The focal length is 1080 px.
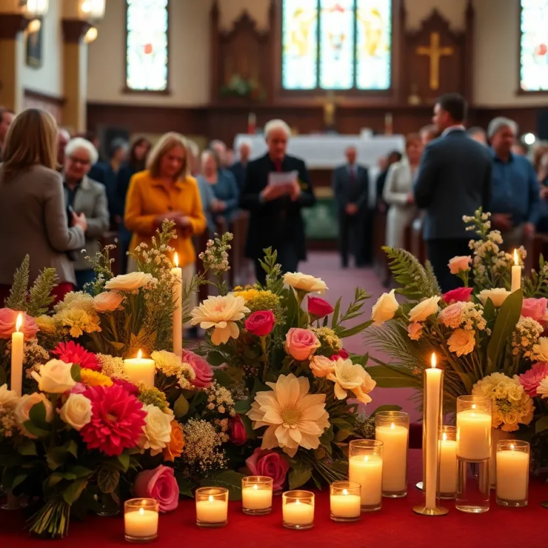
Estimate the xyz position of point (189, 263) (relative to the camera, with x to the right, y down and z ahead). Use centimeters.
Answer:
(-49, -6, 626)

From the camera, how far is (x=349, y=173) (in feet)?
48.9

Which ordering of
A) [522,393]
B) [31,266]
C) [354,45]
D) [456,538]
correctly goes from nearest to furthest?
[456,538], [522,393], [31,266], [354,45]

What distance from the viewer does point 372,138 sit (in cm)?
1730

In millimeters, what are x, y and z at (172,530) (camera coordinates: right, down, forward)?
(-194, 491, 2062)

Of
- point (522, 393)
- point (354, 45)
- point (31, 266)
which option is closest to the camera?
point (522, 393)

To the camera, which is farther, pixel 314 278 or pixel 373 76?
pixel 373 76

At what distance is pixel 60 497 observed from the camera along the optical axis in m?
2.02

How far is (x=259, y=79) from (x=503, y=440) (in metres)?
18.3

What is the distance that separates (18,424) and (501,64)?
1914 cm

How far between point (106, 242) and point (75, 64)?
10.4 m

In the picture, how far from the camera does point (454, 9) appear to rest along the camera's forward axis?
20.2m

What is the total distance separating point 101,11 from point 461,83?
916cm

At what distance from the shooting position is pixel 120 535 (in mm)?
2029

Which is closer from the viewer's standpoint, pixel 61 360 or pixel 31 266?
pixel 61 360

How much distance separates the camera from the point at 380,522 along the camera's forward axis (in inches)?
83.6

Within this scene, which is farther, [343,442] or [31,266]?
[31,266]

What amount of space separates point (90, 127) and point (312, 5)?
4.81m

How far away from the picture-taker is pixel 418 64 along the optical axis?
2019 cm

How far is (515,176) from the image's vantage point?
23.6ft

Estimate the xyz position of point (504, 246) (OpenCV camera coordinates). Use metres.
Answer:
(1.56, -0.19, 7.28)

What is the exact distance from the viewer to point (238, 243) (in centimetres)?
1125

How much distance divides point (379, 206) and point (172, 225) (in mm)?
11045
